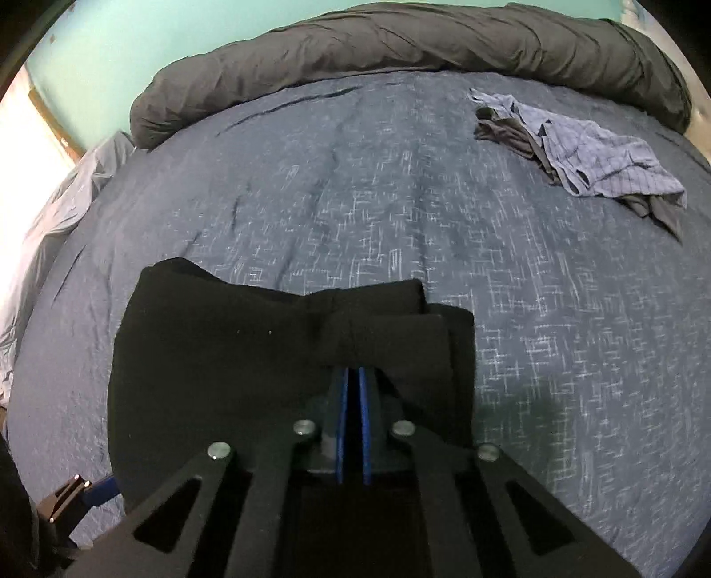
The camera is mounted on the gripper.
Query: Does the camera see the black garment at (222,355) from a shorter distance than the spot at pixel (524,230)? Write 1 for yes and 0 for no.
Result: 1
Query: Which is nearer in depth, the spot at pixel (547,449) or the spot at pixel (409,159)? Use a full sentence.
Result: In this photo, of the spot at pixel (547,449) and the spot at pixel (409,159), the one closer to the camera is the spot at pixel (547,449).
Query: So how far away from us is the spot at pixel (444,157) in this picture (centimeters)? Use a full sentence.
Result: Judging by eye, the spot at pixel (444,157) is 26 centimetres from the camera.
